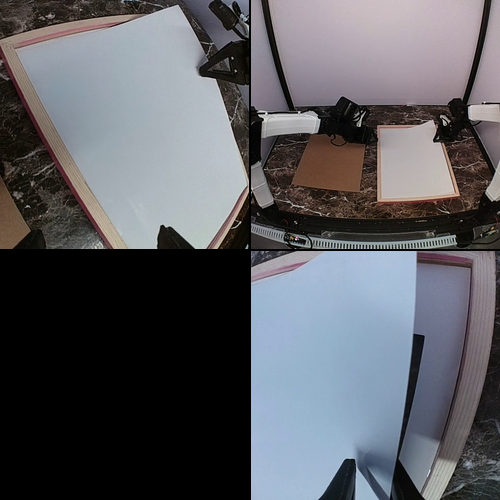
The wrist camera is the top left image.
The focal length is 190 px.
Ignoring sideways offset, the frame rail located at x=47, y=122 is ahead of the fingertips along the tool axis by 11.9 cm.
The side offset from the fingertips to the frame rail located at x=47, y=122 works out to 5.4 cm to the left.
